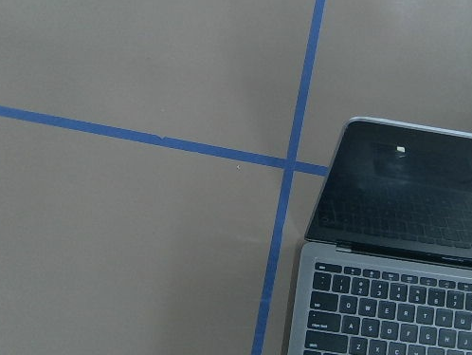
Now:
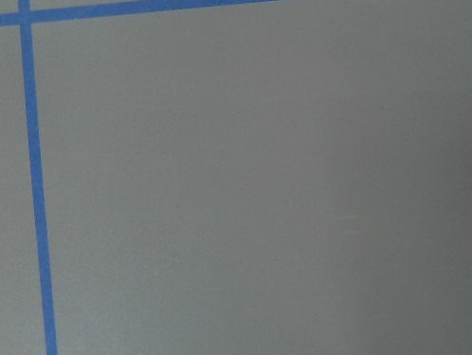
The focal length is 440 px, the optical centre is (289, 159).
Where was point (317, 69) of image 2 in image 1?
[114, 192]
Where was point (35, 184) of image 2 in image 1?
out of view
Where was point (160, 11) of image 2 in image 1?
[8, 117]
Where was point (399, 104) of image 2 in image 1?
[167, 233]
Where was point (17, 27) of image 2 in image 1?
out of view
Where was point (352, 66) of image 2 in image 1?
[140, 197]
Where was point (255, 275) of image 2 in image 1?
[18, 343]
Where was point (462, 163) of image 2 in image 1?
[201, 289]
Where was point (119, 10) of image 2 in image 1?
out of view
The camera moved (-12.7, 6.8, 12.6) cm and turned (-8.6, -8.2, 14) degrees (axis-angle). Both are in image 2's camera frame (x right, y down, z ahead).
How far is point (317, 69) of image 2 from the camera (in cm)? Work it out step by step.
In image 1: (114, 192)
Lens distortion: small
Corrected for the turn = (114, 192) rotated by (8.6, 8.2, -14) degrees = (188, 158)
Shift in x = 188 - 317 = -129 px
Pixels from centre = 188 - 289 = -101 px
Depth = (focal length * move right - pixels from centre * move ahead) / shift = (440 * (-12.7) - (-101) * 12.6) / (-129) = (-5588 - (-1272.6)) / (-129) = -4315.4 / (-129) = 33.5 cm
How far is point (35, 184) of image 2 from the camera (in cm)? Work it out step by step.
In image 1: out of view, so can't triangulate
Estimated depth ~ 36.5 cm
